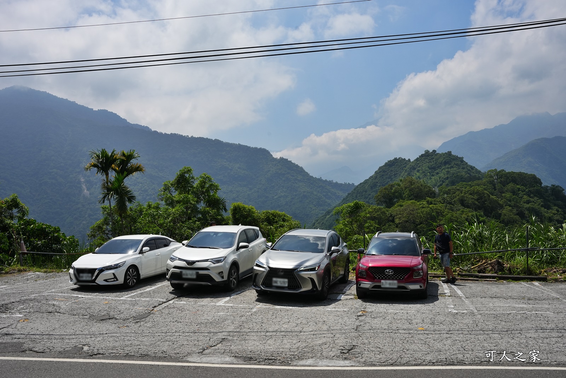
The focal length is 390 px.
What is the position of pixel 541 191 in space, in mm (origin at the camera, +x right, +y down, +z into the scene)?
(38426, 316, 58219)

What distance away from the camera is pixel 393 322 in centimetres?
723

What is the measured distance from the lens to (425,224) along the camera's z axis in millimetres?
42375

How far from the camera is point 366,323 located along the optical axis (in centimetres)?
722

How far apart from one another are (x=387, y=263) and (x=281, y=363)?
4.75 metres

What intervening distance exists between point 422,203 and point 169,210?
38.4 metres

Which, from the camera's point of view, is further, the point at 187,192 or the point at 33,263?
the point at 187,192

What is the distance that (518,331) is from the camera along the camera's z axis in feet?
21.2

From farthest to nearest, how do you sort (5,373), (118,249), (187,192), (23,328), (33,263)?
(187,192) > (33,263) > (118,249) > (23,328) > (5,373)

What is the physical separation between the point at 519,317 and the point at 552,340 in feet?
4.53

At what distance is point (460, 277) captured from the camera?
12109 millimetres

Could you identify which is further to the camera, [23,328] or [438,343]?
[23,328]

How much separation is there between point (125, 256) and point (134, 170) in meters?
9.44

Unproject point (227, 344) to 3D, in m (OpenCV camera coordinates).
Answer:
(-0.87, 2.43, 6.14)

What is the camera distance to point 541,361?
16.9 feet

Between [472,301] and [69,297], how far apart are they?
379 inches

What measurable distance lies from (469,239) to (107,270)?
466 inches

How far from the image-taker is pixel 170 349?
19.3 ft

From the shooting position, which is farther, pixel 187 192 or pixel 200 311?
pixel 187 192

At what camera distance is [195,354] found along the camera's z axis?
5703 mm

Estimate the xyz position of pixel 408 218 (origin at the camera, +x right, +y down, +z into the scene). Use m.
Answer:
(14.29, 3.31, 44.62)

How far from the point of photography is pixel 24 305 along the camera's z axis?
880 cm

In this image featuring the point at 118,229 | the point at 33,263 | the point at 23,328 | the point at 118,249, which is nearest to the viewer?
the point at 23,328
